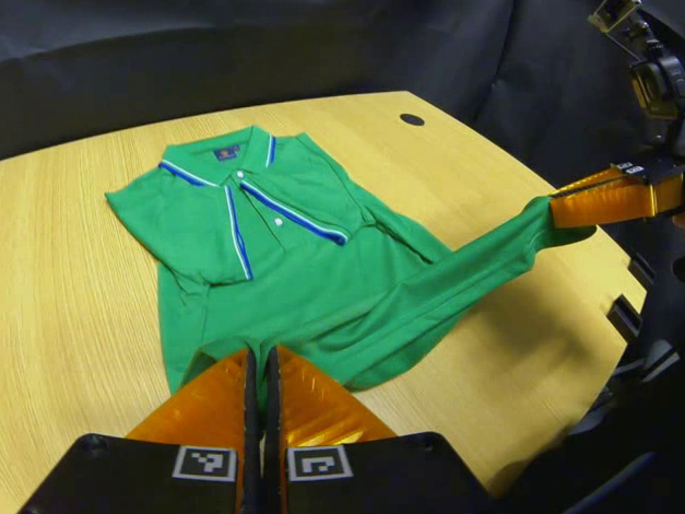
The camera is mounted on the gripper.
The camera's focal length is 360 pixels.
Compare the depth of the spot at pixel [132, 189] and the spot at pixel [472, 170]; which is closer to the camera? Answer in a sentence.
Of the spot at pixel [472, 170] and the spot at pixel [132, 189], the one nearer the lens is the spot at pixel [132, 189].

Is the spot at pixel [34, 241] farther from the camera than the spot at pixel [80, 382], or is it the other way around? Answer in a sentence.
Between the spot at pixel [80, 382] and the spot at pixel [34, 241], the one that lies farther from the camera is the spot at pixel [34, 241].

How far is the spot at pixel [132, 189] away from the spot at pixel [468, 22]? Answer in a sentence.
The spot at pixel [132, 189] and the spot at pixel [468, 22] sit about 86.2 cm from each other.

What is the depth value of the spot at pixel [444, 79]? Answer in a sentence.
The estimated depth of the spot at pixel [444, 79] from the camera is 76.8 cm.

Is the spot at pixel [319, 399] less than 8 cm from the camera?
Nope.

